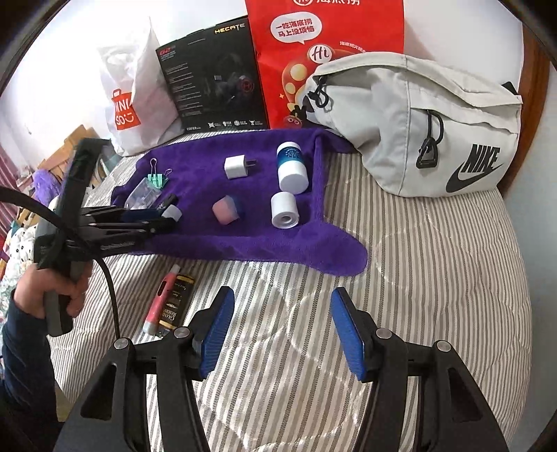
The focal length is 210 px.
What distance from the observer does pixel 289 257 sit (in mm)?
205

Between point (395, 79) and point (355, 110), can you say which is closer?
point (395, 79)

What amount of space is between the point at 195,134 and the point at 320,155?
0.331m

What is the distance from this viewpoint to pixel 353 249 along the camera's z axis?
0.649 ft

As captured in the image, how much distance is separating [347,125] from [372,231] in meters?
0.130

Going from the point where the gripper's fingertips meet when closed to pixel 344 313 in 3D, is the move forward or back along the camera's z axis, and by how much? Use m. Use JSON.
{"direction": "back", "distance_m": 0.035}

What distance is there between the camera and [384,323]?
17.3 cm

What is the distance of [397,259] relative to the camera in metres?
0.207

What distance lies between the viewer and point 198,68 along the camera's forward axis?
286 mm

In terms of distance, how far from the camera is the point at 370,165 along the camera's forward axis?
0.255m

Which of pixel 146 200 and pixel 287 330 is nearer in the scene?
pixel 287 330

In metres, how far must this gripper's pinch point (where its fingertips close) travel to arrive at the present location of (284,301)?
0.075

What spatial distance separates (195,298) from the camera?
21.1 cm

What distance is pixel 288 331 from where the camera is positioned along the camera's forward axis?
0.183 metres

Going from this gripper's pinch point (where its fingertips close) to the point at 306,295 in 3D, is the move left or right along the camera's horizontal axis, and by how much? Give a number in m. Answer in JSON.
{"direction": "right", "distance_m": 0.022}

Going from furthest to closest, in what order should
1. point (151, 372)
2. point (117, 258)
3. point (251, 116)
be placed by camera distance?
point (251, 116)
point (117, 258)
point (151, 372)

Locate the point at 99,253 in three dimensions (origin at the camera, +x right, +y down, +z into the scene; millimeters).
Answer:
(-161, 15, 137)

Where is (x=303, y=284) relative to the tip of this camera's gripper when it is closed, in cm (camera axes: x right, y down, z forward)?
(1.9, 1.0, 7.7)

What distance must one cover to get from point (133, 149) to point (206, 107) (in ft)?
0.743

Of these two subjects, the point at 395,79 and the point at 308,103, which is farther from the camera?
the point at 308,103

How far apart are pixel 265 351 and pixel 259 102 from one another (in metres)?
0.389

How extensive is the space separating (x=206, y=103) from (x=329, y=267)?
1.288 feet

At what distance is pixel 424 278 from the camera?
0.190 meters

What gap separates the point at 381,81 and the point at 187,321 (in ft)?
1.042

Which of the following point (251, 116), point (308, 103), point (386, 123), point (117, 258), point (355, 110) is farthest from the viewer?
point (251, 116)

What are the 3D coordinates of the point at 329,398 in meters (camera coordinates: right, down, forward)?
(0.040, 0.140, 0.142)

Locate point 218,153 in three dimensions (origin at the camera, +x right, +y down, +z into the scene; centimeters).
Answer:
(-11.1, -14.4, 33.8)
